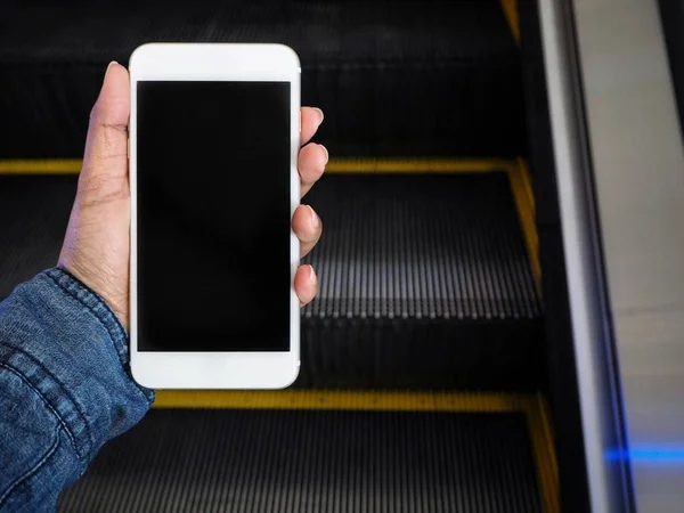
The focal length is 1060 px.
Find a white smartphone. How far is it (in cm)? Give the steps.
Location: (214, 214)
Edge pixels: (214, 47), (214, 385)
Span in pixels = 385 - 47 = 338 px
Real span ≈ 15.3 cm
Distance from the camera = focal length · real span / span in pixels = 1060 · 15.3 / 338 = 48.0 cm
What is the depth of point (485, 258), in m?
0.568
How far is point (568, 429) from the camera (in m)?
0.493
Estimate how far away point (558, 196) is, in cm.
52.4
